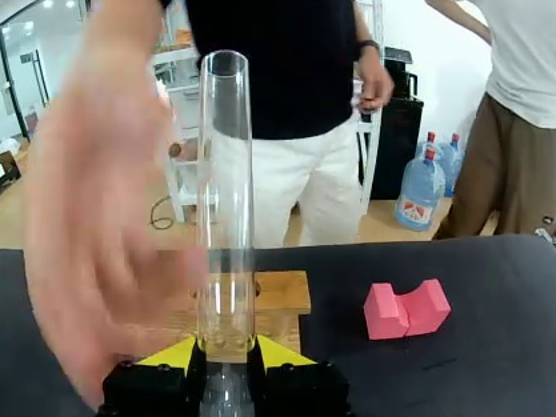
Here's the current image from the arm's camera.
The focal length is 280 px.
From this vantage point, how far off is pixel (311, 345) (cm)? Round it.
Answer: Pixel (311, 345) lies at roughly 24 centimetres from the camera.
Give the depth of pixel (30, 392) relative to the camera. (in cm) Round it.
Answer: Pixel (30, 392) has a depth from the camera of 15 centimetres.
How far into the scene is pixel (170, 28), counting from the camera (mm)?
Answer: From the viewpoint of this photo, pixel (170, 28) is 1378 millimetres away.
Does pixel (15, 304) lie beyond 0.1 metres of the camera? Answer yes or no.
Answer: Yes.
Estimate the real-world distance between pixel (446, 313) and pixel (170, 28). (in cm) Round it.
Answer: The segment joining pixel (446, 313) and pixel (170, 28) has a length of 185 centimetres.
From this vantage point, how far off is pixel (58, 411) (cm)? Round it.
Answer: The z-distance from the camera to pixel (58, 411) is 15 centimetres.
